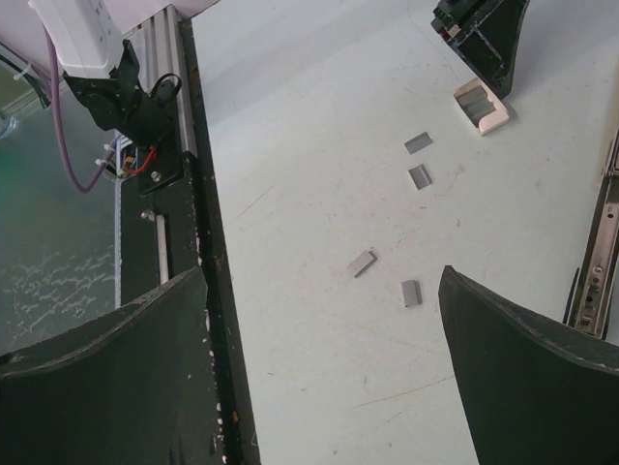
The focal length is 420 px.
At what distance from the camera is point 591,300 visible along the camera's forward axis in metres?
0.289

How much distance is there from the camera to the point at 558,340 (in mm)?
83

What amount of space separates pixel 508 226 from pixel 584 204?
6.2 cm

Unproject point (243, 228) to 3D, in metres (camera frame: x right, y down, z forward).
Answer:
(-0.076, -0.005, 0.488)

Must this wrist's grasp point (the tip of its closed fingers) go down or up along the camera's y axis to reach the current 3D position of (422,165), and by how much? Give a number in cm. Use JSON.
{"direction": "up", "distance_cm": 8.5}

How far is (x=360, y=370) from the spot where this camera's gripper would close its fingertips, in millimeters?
244

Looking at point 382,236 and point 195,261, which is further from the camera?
point 195,261

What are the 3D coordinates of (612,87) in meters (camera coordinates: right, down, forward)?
(0.278, -0.133, 0.368)

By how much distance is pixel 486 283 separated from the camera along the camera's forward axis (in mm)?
349

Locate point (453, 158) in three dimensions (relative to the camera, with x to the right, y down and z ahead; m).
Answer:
(0.143, -0.073, 0.408)

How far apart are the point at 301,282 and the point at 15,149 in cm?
68.6

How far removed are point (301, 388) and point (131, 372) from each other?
31.2cm

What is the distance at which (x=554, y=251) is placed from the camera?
1.102ft

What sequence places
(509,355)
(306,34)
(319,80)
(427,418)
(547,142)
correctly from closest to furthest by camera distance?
(509,355) → (427,418) → (547,142) → (319,80) → (306,34)

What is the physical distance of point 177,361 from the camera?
0.400ft

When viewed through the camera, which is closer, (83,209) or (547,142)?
(547,142)

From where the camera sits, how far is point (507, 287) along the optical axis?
0.341m

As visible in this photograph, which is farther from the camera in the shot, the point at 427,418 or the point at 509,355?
the point at 427,418

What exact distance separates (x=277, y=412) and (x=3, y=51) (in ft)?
2.730

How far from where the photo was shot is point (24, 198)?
712 millimetres

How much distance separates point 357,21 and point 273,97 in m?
0.148

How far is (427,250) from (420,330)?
74mm

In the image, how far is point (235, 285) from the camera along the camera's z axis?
461 mm

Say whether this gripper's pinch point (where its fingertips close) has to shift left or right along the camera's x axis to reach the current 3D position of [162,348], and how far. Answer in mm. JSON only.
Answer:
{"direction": "left", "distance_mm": 43}

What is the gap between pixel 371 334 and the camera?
1.228ft

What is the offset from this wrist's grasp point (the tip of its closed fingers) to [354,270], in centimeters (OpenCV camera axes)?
(3.9, 2.0, 25.1)

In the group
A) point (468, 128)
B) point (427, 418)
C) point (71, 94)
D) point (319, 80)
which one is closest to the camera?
point (427, 418)
